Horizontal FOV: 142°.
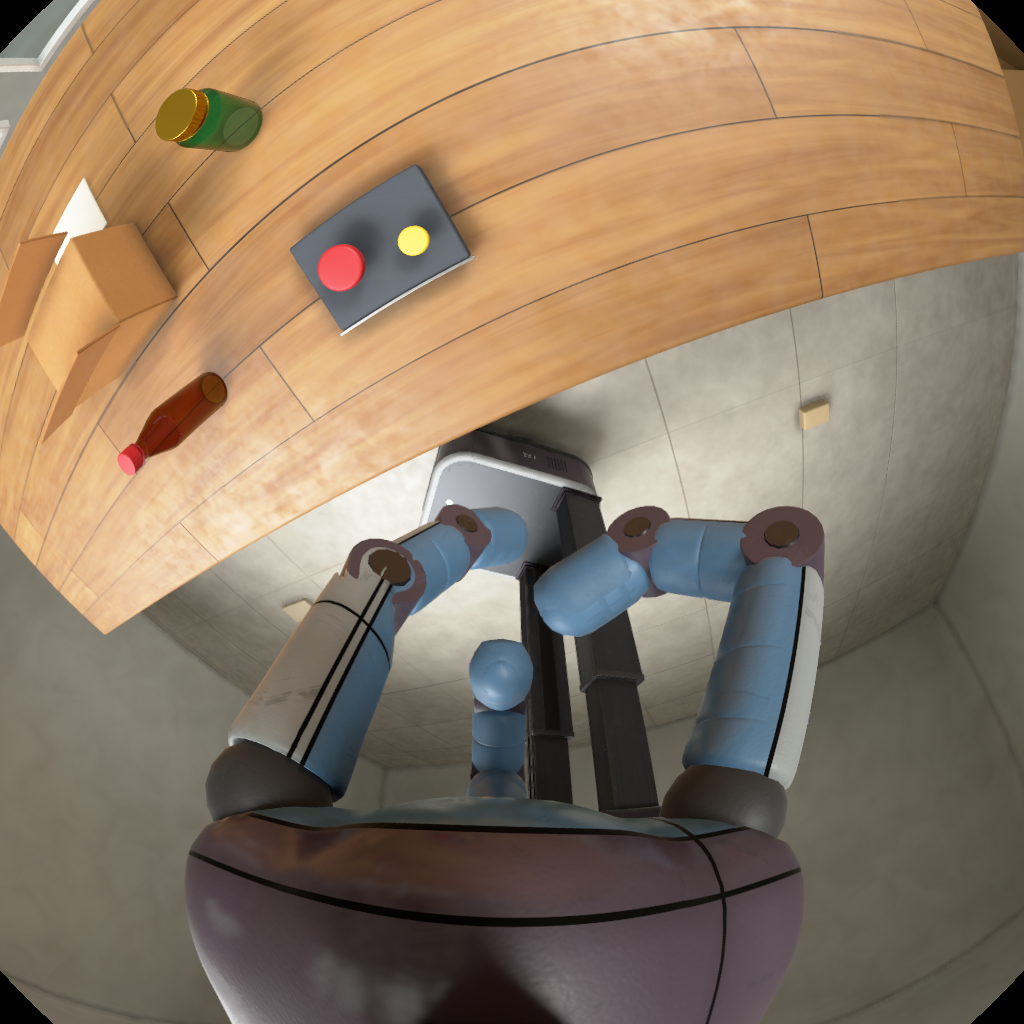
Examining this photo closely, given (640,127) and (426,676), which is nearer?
(640,127)

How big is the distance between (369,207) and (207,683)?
3.710 m

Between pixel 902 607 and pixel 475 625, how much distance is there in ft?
11.896

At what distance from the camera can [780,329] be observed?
45.89 inches

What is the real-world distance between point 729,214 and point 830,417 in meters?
1.484

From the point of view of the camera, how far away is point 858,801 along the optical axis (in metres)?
1.827

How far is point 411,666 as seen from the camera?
2452mm

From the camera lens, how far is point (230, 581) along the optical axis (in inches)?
77.36

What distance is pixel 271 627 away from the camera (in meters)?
2.231

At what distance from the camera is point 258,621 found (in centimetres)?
219.8

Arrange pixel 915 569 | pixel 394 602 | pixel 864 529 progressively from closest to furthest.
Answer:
pixel 394 602, pixel 864 529, pixel 915 569

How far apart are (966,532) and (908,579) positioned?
2.358 ft

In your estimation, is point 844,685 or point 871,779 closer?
point 871,779

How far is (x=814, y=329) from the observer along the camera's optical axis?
1148 millimetres

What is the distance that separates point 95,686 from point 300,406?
3129mm

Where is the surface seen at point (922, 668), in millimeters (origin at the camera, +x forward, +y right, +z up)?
(2170, 3620, -1380)

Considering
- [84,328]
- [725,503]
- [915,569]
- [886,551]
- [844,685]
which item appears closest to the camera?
[84,328]

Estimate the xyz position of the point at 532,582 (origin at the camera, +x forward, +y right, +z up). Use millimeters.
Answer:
(1439, 72, -247)

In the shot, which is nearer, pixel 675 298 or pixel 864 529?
pixel 675 298

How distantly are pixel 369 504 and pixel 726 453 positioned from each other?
1.469 m

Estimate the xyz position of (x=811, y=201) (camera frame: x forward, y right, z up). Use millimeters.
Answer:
(335, 397, 412)

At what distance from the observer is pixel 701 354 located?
49.23 inches

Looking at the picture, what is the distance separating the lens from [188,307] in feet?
1.361
